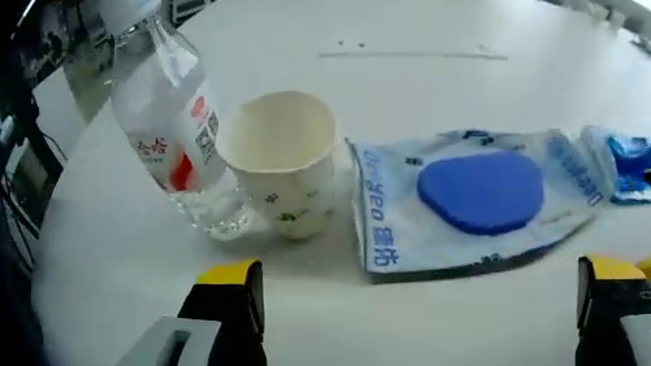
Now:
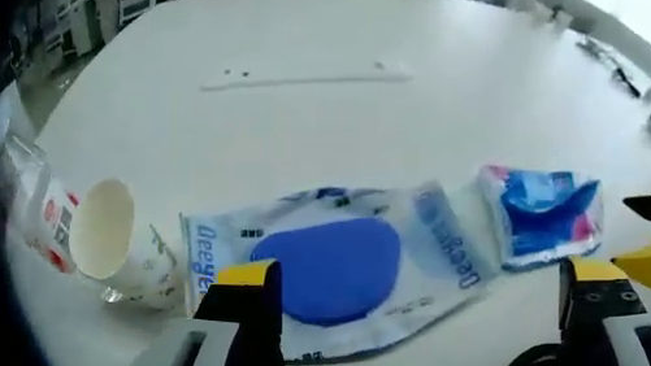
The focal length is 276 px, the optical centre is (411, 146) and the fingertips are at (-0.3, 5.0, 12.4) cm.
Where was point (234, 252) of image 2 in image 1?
[399, 176]
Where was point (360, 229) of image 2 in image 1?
[505, 161]
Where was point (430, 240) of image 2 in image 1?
[562, 170]
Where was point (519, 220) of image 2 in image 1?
[620, 163]
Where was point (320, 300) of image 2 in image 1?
[488, 212]
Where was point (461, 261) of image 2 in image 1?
[587, 185]
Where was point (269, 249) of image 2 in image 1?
[432, 175]
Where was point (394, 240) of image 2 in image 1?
[535, 170]
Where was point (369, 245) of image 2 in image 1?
[515, 173]
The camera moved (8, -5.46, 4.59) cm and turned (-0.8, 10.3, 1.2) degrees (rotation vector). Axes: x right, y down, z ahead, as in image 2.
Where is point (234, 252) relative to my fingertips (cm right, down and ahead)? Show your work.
In image 1: (399, 176)
Lens distortion: too large to triangulate
Estimated depth ~ 15.3 cm
Right of the camera ~ -12.4 cm
Down from the camera ~ 7.4 cm
From the fingertips = (right, down, depth) - fingertips = (-12.4, 7.4, 15.3) - (-0.3, 5.0, 12.4) = (-12.1, 2.4, 2.9) cm
Is that point where the fingertips would close? no
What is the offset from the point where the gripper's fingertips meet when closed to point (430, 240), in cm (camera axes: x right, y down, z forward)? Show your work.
In image 1: (562, 170)
Lens distortion: noticeable, but triangulation still works here
With the camera's turn undone = (562, 170) rotated by (0.8, -10.3, -1.2) degrees = (503, 162)
Disparity in y = 162 - 240 = -78 px
Pixels from centre = 162 - 146 = 16 px
Depth = (focal length * move down - pixels from centre * move ahead) / disparity = (276 * (-5.46) - 16 * 4.59) / (-78) = (-1506.96 - 73.44) / (-78) = -1580.4 / (-78) = 20.3 cm
Right of the camera ~ 1.5 cm
Down from the camera ~ 7.3 cm
From the fingertips = (right, down, depth) - fingertips = (1.5, 7.3, 20.3) - (-0.3, 5.0, 12.4) = (1.8, 2.3, 7.9) cm
Is that point where the fingertips would close? no
